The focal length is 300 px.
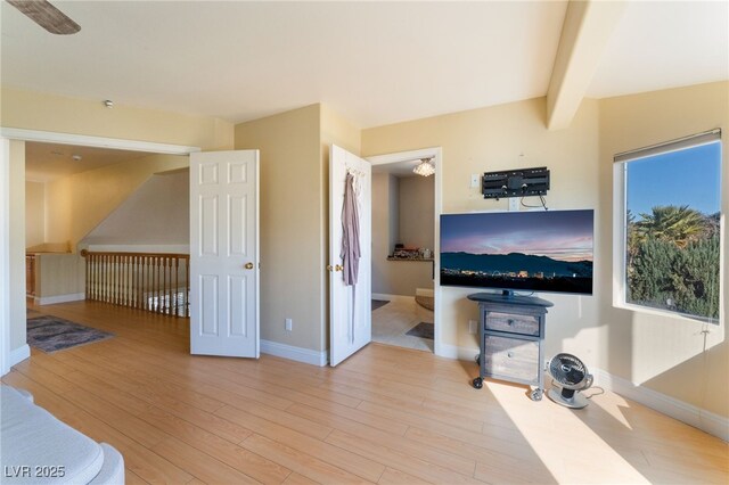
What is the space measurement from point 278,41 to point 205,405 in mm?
2580

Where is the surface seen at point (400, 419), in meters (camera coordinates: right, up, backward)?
(0.24, -1.21, -2.03)

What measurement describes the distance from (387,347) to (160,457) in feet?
7.23

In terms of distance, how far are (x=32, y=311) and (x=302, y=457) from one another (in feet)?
19.5

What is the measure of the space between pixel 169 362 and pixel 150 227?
378cm

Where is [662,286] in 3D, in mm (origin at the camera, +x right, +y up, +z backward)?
(2202, -324, -2205)

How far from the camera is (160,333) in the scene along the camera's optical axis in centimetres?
387

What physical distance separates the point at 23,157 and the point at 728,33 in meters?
5.66

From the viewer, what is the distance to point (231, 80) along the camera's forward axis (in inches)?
95.0

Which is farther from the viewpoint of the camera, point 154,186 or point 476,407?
point 154,186

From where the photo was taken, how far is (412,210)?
6297mm

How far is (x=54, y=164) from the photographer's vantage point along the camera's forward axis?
5.03 meters

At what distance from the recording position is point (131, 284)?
206 inches

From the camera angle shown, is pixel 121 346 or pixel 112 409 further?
pixel 121 346

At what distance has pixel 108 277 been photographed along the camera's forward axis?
5484mm

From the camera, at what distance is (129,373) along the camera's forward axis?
8.84ft

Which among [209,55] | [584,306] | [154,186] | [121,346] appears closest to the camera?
[209,55]

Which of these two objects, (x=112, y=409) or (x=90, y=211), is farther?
(x=90, y=211)

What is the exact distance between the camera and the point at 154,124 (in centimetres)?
299

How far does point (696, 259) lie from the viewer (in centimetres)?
204

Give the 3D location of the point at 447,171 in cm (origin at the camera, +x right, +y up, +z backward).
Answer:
(84, 72, -302)

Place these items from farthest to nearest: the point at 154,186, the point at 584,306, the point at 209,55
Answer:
the point at 154,186
the point at 584,306
the point at 209,55

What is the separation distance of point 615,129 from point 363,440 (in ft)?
9.74
